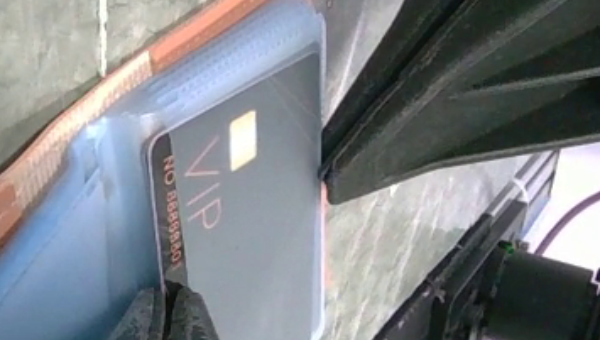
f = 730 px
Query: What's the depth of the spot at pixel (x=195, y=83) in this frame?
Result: ~5.4 in
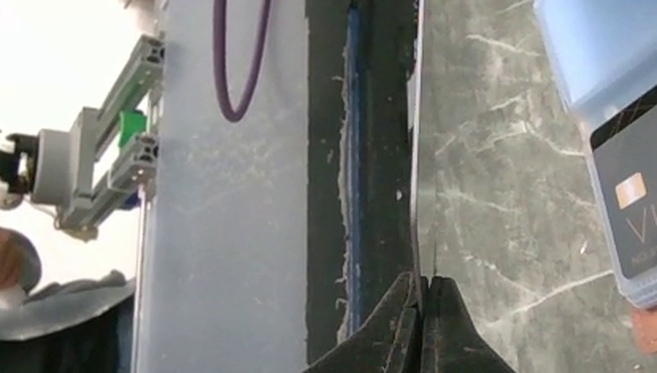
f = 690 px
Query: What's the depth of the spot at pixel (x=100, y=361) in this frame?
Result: ~43.5 in
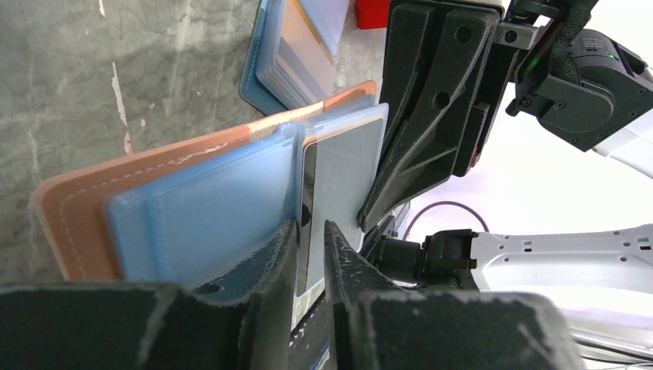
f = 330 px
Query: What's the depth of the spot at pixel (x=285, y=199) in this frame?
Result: ~5.1 in
